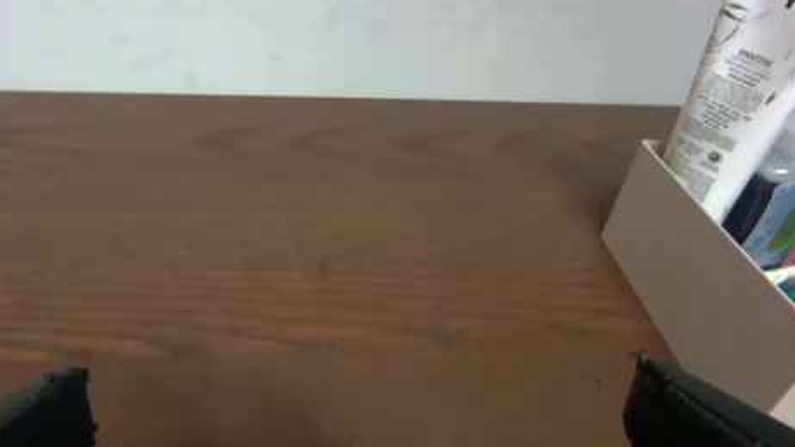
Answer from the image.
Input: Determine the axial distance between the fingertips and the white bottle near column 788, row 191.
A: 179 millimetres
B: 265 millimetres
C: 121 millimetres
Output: B
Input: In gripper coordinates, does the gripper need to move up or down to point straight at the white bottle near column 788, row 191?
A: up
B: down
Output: B
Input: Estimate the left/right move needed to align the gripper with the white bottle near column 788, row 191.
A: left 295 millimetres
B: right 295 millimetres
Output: B
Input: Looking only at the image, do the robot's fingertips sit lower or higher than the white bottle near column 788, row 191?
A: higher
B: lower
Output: B
